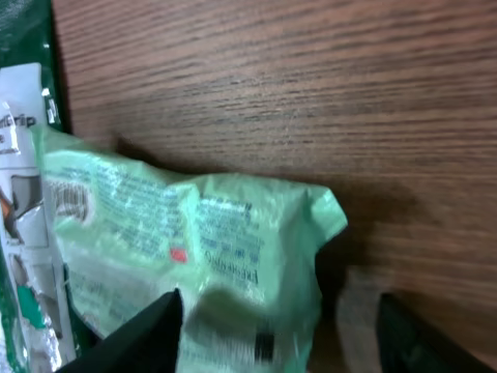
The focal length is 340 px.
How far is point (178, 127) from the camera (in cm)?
12.6
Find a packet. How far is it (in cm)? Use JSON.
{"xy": [216, 236], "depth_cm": 8.9}
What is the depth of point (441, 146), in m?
0.086
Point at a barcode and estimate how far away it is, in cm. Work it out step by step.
Pixel: (69, 193)
Edge pixels: (69, 183), (69, 216)
Size in pixels = 216 - 183 = 33 px
True size ~ 1.3 cm
Distance from the camera = focal length * true size / size in pixels = 340 * 1.3 / 33 = 13.4 cm
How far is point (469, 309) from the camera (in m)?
0.088
